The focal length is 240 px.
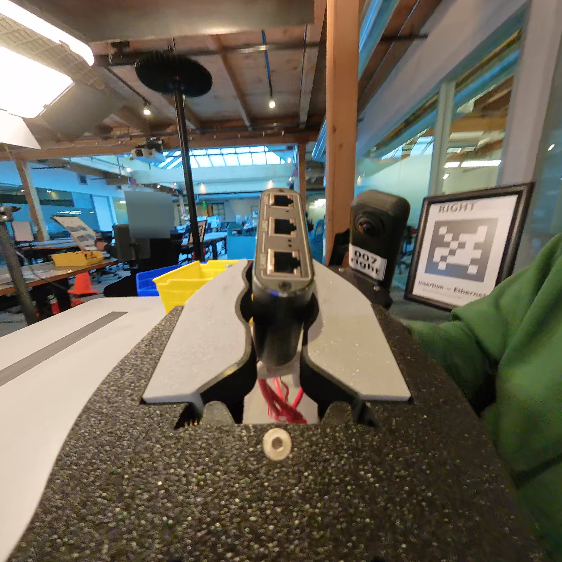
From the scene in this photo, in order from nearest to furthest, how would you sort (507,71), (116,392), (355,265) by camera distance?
(116,392) < (355,265) < (507,71)

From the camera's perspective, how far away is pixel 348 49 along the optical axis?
1.492 meters

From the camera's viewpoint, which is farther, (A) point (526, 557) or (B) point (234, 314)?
(B) point (234, 314)

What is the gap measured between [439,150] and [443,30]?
1131mm

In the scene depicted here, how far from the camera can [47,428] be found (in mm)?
265

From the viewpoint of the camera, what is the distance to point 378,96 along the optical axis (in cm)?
413.8

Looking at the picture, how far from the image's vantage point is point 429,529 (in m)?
0.040

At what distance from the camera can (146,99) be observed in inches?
181.29

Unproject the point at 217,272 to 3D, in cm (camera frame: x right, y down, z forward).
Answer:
(-18.3, -2.3, 68.6)

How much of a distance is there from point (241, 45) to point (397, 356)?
4.591 meters

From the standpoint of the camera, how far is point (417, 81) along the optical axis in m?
2.942

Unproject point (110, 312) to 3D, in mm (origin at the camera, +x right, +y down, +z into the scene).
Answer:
(-440, 83, 616)

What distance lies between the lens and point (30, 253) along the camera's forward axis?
12.957 feet

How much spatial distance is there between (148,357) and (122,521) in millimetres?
39

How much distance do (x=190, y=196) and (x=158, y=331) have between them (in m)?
1.629

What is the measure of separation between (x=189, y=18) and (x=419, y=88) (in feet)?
8.701

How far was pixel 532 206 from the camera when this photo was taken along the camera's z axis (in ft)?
5.581

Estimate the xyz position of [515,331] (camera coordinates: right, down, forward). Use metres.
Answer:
(0.297, 0.065, 0.308)

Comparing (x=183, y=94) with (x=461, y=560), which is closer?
(x=461, y=560)

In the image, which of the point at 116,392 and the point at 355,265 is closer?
the point at 116,392

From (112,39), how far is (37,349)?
2.365 meters

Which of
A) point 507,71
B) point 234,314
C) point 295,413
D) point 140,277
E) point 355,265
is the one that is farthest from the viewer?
point 507,71

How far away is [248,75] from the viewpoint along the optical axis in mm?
4014
